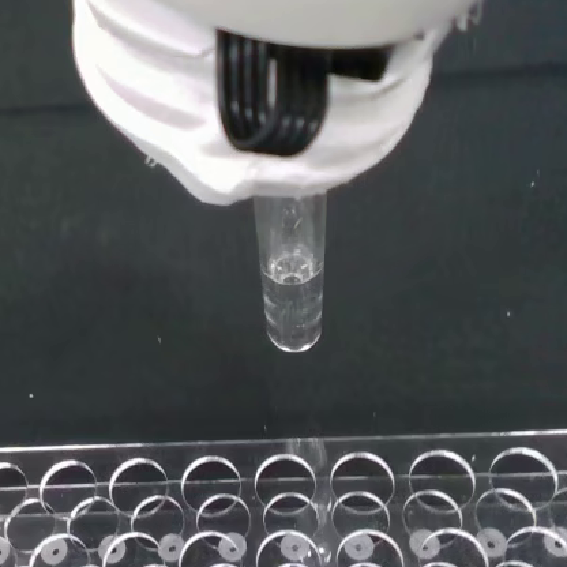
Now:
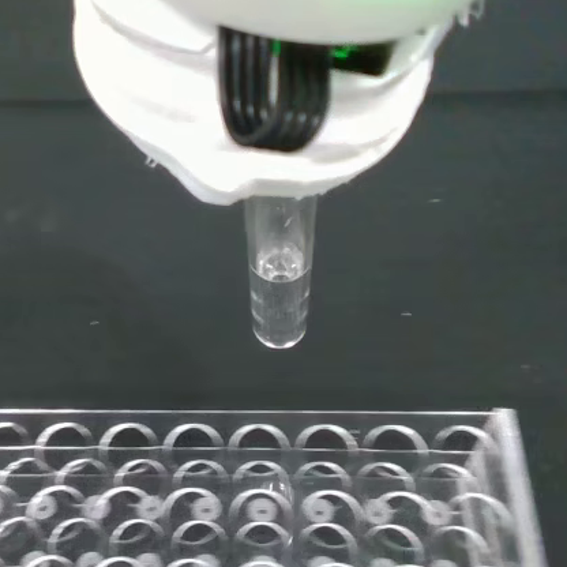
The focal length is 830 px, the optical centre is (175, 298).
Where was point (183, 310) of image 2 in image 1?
[256, 326]
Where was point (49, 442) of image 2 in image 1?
[117, 478]
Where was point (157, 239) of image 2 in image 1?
[223, 248]
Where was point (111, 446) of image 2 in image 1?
[184, 482]
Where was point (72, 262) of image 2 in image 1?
[132, 276]
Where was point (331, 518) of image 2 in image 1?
[439, 563]
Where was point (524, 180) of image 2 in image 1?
out of view
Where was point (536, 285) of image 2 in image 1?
out of view
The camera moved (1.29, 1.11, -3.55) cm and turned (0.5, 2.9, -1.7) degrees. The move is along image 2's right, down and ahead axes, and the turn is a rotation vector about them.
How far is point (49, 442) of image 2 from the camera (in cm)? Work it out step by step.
Match in image 1: (117, 478)
Lens distortion: small
With the camera's turn undone = (117, 478) rotated by (-0.5, -2.9, 1.7) degrees = (69, 484)
Parallax in y = 484 - 442 = 42 px
Pixels from centre = 484 - 298 = 186 px
Depth = (focal length * move down - pixels from centre * move ahead) / parallax = (830 * 1.11 - 186 * (-3.55)) / 42 = (921.3 - (-660.3)) / 42 = 1581.6 / 42 = 37.7 cm
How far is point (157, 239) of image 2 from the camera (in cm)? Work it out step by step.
Match in image 1: (223, 248)
Lens distortion: small
With the camera's turn undone = (223, 248) rotated by (-0.5, -2.9, 1.7) degrees = (182, 256)
Parallax in x = 182 - 157 = 25 px
Pixels from centre = 182 - 175 = 7 px
Depth = (focal length * move right - pixels from centre * move ahead) / parallax = (830 * 1.29 - 7 * (-3.55)) / 25 = (1070.7 - (-24.85)) / 25 = 1095.55 / 25 = 43.8 cm
